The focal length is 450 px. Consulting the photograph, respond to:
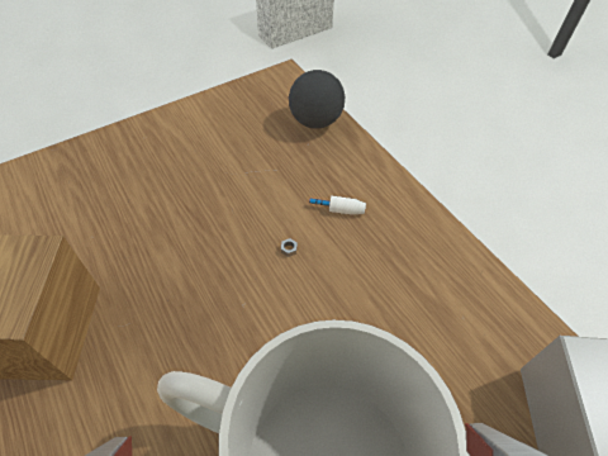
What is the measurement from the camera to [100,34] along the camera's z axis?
1.777 m

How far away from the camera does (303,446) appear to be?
21.7cm

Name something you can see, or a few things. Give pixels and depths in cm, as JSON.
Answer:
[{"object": "nut", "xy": [289, 243], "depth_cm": 28.8}, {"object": "cube", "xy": [5, 308], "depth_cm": 20.0}, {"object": "mug", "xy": [326, 398], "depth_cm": 23.1}, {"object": "plug", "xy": [342, 205], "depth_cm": 29.9}, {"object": "ball", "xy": [317, 99], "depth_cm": 32.3}, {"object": "block", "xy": [601, 400], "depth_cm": 19.2}]

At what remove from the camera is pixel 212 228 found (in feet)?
0.975

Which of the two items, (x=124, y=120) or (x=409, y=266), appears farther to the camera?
(x=124, y=120)

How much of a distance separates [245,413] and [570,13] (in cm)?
186.2

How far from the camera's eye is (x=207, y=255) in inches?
11.21

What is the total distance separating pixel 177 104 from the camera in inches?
14.62

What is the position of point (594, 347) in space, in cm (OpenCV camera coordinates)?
(12.8, 5.3, 20.5)

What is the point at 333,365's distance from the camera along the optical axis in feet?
0.683

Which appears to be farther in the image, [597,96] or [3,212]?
[597,96]

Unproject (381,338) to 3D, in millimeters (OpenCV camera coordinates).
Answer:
(29, 42, 173)

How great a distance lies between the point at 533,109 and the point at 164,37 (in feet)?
4.522

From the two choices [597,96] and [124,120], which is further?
[597,96]

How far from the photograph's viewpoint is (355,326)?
17.5cm

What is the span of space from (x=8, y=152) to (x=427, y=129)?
1321 millimetres

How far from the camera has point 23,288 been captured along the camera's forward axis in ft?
0.678

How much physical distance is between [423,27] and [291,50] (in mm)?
544
